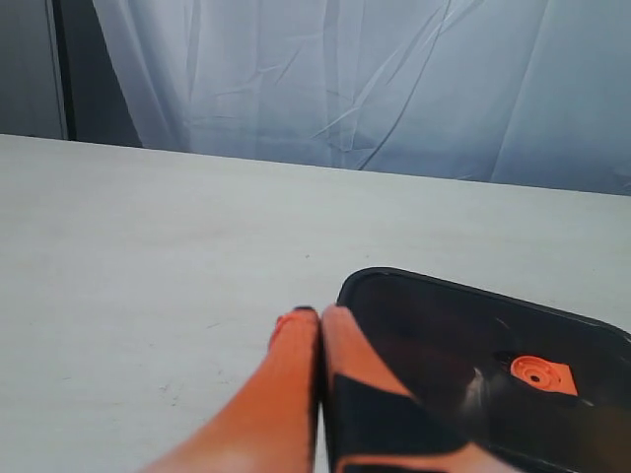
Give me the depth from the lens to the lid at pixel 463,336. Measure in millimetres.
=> 374 millimetres.
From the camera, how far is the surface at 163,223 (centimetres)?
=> 50.8 centimetres.
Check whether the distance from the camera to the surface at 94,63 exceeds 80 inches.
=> No.
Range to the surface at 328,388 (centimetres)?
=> 9.2 centimetres.
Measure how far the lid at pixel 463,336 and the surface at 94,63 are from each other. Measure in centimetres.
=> 86.8 centimetres.
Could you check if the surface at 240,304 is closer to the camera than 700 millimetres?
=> Yes.
